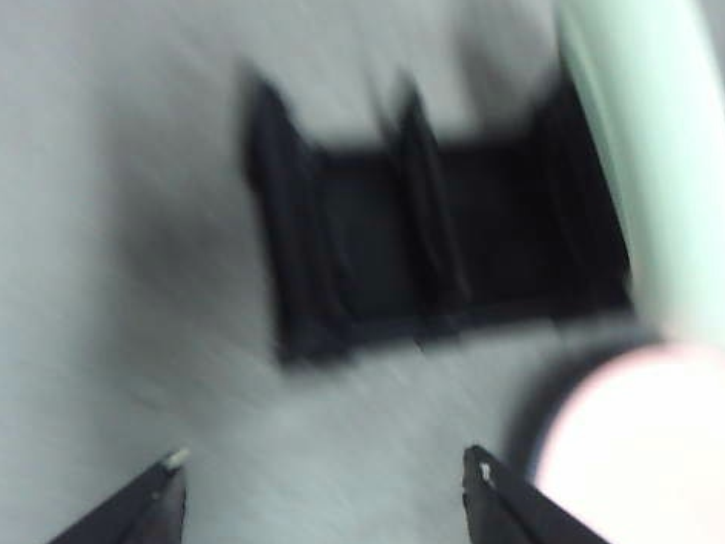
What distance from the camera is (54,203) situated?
1.167 ft

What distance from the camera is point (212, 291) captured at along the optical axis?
359 millimetres

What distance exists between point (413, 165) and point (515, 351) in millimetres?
122

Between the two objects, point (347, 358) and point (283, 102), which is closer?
point (283, 102)

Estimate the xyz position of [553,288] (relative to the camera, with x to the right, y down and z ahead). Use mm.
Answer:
(106, 9, 395)

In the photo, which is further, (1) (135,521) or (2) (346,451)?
(2) (346,451)

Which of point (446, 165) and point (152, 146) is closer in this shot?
point (152, 146)

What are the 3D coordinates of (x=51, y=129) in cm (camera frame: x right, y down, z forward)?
(-16.6, -7.6, 36.9)

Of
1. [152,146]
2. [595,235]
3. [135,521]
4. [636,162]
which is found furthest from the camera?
[152,146]

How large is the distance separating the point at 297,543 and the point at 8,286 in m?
0.188

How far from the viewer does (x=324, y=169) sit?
1.250 feet

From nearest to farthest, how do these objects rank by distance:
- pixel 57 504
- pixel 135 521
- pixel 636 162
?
pixel 135 521
pixel 636 162
pixel 57 504

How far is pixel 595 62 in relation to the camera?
28.3cm

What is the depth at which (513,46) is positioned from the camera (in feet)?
1.519

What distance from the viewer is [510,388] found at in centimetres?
38.1

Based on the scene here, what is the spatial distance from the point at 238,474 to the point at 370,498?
0.067 meters

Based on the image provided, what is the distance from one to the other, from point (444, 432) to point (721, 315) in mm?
143

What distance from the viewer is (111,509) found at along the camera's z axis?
9.6 cm

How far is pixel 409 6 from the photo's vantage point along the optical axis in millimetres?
453

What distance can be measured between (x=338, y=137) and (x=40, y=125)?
0.533 ft

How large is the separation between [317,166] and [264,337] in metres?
0.096

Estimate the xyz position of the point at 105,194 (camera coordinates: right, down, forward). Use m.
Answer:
(-0.136, -0.041, 0.364)

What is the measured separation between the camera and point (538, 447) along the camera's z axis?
37.3 centimetres
